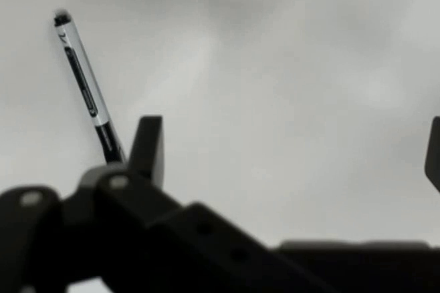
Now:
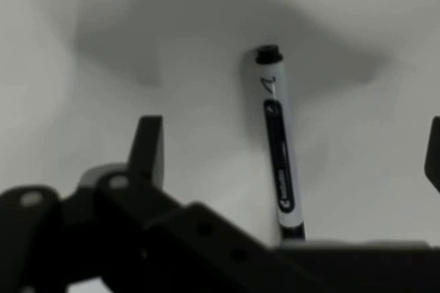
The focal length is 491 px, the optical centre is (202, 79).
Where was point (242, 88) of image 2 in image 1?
[56, 43]
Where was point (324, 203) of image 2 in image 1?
[127, 111]
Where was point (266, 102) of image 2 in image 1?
[66, 49]
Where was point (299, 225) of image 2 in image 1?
[107, 124]
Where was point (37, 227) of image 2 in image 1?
on the gripper
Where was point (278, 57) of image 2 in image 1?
[68, 21]
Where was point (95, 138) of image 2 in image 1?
out of view
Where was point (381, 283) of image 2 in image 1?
on the gripper
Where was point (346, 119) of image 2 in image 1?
[125, 54]
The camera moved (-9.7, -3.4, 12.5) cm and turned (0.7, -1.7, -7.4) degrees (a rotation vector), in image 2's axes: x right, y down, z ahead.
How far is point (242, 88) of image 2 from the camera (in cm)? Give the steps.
In image 1: (56, 43)
Lens distortion: small
Corrected for the turn = (56, 43) rotated by (-0.7, 1.7, 7.4) degrees = (77, 32)
Shift in x = 77 - 242 = -165 px
Pixels from centre = 77 - 202 = -125 px
Depth = (focal length * move right - pixels from centre * move ahead) / shift = (491 * (-9.7) - (-125) * 12.5) / (-165) = (-4762.7 - (-1562.5)) / (-165) = -3200.2 / (-165) = 19.4 cm
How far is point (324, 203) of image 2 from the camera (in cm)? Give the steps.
In image 1: (127, 111)
Lens distortion: small
Corrected for the turn = (127, 111) rotated by (-0.7, 1.7, 7.4) degrees = (138, 108)
Shift in x = 138 - 324 = -186 px
Pixels from centre = 138 - 202 = -64 px
Depth = (focal length * move right - pixels from centre * move ahead) / shift = (491 * (-9.7) - (-64) * 12.5) / (-186) = (-4762.7 - (-800)) / (-186) = -3962.7 / (-186) = 21.3 cm
